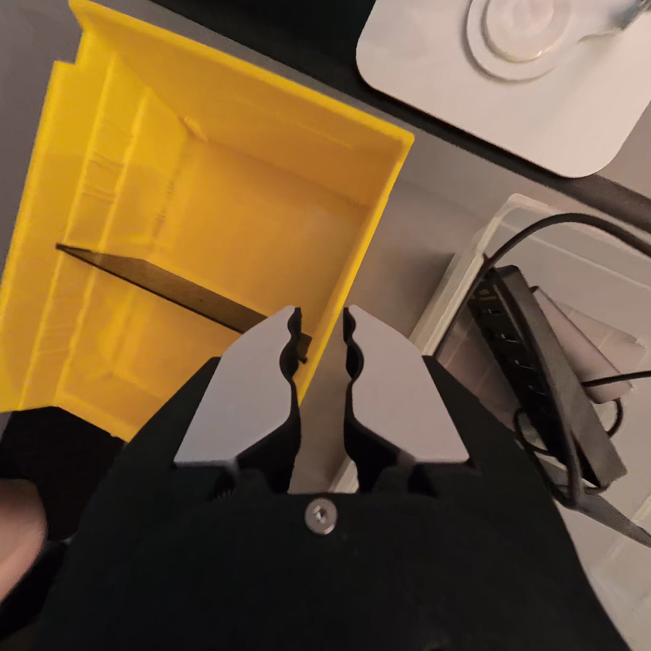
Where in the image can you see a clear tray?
(454, 281)

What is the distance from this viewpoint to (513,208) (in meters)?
0.144

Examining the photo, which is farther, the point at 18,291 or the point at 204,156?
the point at 204,156

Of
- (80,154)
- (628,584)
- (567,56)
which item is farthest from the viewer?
(628,584)

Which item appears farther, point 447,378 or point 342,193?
point 342,193

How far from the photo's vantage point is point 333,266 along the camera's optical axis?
0.256m

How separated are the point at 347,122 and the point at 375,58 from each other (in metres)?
0.139

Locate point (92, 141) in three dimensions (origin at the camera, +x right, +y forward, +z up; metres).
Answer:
(-0.162, 0.190, 0.128)

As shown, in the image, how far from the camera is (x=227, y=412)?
0.245 feet

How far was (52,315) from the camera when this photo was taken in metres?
0.214

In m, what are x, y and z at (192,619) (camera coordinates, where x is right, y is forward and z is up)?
(-0.019, 0.039, -0.042)

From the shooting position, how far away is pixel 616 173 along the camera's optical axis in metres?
0.220

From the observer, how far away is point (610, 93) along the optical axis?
21.1 centimetres

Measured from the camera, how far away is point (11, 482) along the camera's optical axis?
0.300 m

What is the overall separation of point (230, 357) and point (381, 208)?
114 millimetres

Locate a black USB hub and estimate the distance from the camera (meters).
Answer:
(549, 373), 0.188 meters

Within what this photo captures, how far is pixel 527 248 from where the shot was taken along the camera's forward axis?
23.4cm

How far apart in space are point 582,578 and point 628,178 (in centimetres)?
31.0

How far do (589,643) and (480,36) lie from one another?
0.334m
